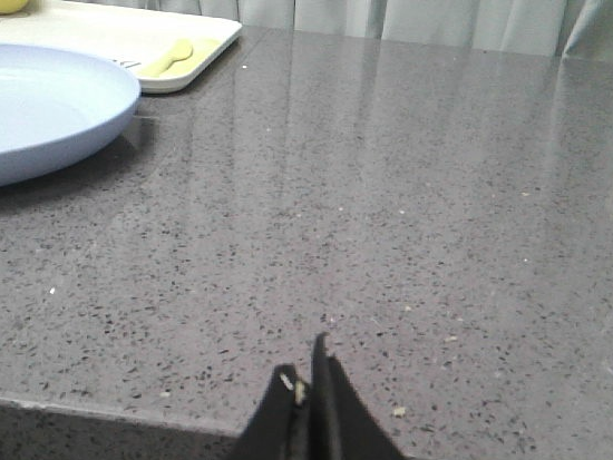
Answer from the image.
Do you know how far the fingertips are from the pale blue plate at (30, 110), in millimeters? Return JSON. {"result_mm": 351}
